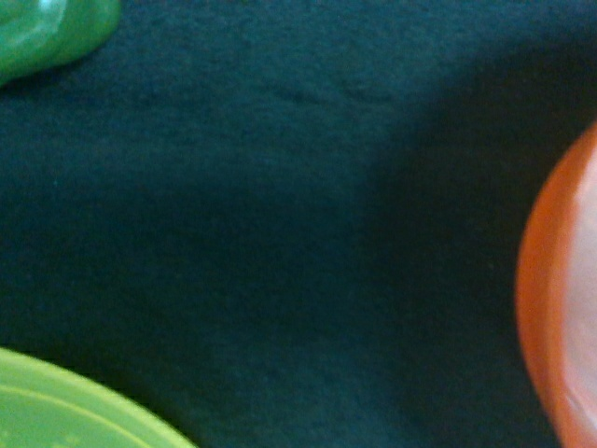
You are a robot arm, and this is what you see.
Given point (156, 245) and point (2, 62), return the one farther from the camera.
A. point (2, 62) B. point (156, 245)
B. point (156, 245)
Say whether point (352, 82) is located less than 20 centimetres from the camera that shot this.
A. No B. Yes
B. Yes
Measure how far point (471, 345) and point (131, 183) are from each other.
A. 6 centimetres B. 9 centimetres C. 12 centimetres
B. 9 centimetres
